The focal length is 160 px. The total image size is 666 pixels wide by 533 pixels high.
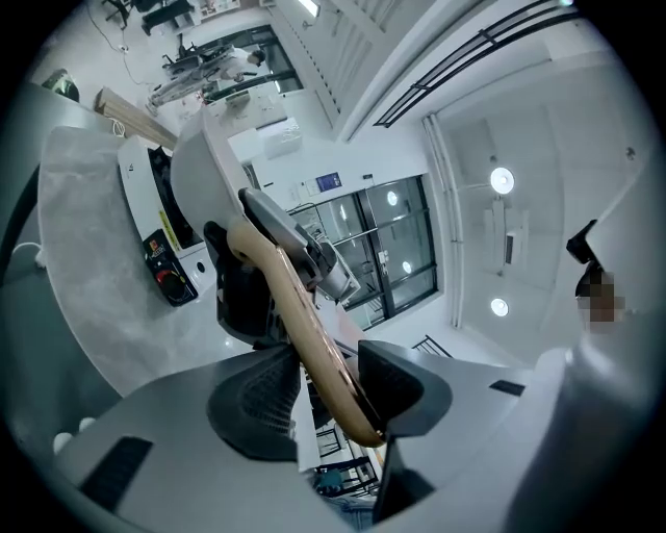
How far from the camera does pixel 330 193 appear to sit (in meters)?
2.61

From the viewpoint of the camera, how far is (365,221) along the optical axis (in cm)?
305.3

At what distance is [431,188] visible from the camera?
297.7 cm

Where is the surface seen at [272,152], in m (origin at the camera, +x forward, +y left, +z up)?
(2.051, 0.906, 1.790)

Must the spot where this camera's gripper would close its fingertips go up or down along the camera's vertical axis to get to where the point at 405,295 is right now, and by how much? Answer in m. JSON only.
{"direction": "down", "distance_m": 0.704}

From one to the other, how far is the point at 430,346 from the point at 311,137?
19.082 ft

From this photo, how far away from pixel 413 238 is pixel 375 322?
235.7cm

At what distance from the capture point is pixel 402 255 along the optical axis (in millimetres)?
3594

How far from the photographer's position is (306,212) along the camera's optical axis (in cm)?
266.8

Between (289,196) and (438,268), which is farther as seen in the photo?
(438,268)

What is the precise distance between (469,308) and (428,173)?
389.4cm

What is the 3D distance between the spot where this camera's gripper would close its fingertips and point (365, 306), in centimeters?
384.6

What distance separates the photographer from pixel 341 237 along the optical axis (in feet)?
10.10

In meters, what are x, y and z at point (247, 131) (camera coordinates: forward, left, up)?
(1.661, 1.179, 1.925)

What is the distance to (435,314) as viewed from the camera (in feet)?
13.25

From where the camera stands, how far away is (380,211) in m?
3.14

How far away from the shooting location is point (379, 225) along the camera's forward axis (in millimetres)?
3218

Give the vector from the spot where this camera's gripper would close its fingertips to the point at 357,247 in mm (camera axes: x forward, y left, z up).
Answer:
(3141, -563, 470)

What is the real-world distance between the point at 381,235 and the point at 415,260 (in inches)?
49.89

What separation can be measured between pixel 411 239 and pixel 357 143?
8.064ft

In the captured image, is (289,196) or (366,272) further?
(366,272)

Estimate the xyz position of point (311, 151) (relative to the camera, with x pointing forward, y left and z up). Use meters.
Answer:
(2.327, 0.318, 1.983)

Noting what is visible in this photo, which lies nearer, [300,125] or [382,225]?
[300,125]

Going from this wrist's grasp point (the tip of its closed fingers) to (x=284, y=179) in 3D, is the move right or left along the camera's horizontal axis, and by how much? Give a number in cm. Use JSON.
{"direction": "left", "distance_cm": 77.0}

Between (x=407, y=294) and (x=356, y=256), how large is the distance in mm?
1905
